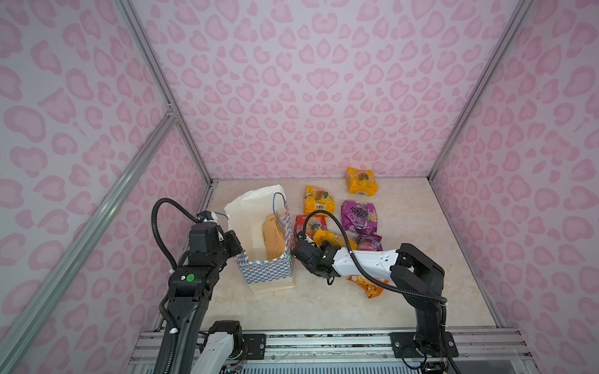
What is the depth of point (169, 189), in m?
0.946
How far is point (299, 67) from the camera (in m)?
0.857
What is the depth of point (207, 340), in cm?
61.2
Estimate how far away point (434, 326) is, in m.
0.579
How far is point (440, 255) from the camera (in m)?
0.960
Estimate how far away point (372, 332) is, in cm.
77.9
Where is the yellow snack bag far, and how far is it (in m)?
(358, 181), 1.107 m
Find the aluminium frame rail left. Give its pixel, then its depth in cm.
(127, 8), 68.4 cm
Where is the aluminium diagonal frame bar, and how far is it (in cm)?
(78, 253), 53.2 cm
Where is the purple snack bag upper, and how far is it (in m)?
(359, 218), 0.999 m
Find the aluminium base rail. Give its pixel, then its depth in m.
(377, 351), 0.745 m
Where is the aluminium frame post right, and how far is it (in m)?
(524, 6), 0.700 m
